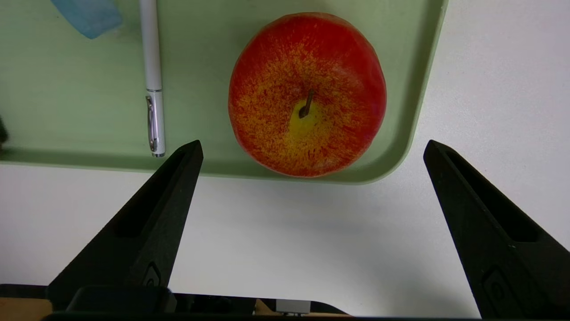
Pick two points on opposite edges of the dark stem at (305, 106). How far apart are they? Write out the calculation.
True size ≈ 1.4 cm
Edge pixels: (300, 118), (314, 90)
Size in pixels = √((314 − 300)² + (118 − 90)²) = 31 px
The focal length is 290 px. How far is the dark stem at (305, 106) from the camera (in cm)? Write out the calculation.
Depth = focal length × true size ÷ size in pixels = 290 × 1.4 ÷ 31 = 13.1 cm
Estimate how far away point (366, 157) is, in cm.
20.8
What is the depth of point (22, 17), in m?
0.173
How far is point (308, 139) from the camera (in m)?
0.140
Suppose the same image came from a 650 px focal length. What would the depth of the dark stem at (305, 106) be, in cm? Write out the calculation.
Depth = focal length × true size ÷ size in pixels = 650 × 1.4 ÷ 31 = 29.4 cm
